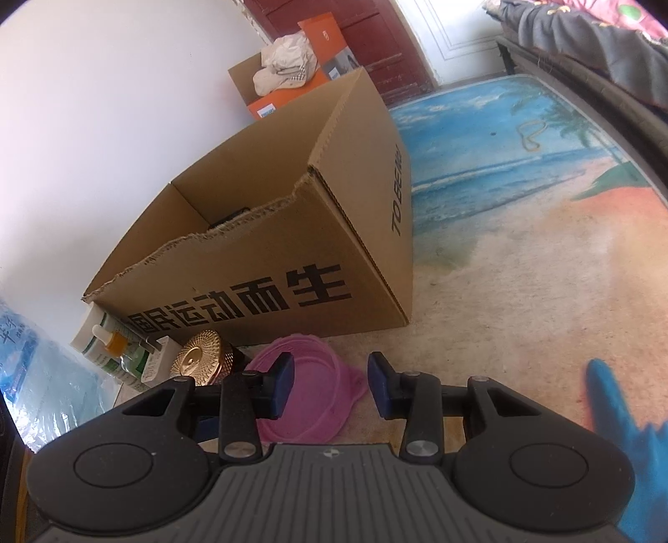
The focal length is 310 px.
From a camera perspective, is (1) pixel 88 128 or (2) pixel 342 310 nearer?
(2) pixel 342 310

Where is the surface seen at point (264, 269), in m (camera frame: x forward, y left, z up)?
(0.154, 0.033, 0.008)

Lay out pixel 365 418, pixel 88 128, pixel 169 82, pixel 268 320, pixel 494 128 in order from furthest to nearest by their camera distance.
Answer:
pixel 169 82 → pixel 88 128 → pixel 494 128 → pixel 268 320 → pixel 365 418

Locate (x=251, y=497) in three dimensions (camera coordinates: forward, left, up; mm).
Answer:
(44, 14, -37)

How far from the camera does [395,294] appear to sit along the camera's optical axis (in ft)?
0.538

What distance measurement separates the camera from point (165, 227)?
0.365 metres

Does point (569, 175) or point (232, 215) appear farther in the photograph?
point (232, 215)

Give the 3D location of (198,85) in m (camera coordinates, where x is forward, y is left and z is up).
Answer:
(1.070, 0.584, 0.875)

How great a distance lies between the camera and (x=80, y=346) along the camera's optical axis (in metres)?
0.215

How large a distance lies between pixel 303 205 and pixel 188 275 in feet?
0.308

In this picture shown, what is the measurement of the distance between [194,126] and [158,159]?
0.826 feet

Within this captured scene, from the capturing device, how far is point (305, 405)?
0.151 m

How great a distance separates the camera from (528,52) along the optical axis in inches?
21.36

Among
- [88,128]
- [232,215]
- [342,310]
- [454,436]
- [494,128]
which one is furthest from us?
[88,128]

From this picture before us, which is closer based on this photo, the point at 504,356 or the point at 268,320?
the point at 504,356

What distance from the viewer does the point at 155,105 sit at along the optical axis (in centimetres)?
89.2

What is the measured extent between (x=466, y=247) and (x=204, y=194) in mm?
343

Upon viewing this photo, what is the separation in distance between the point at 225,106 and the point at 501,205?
4.591 ft

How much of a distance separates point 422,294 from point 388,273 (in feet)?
0.140

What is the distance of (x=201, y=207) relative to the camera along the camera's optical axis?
0.409 meters

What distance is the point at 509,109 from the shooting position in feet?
0.913

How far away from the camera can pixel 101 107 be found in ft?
2.297

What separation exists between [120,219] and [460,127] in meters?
0.930
